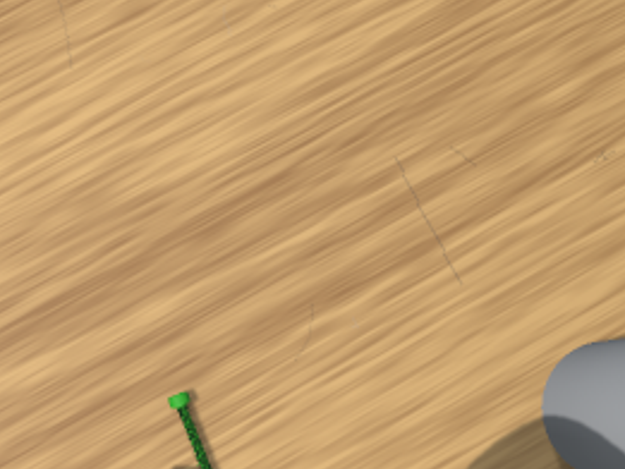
pixel column 262, row 178 depth estimate: 23.0 centimetres
sensor-to-bolt at column 197, row 446 distance: 21.7 centimetres
sensor-to-pixel column 575, row 276 distance: 23.3 centimetres
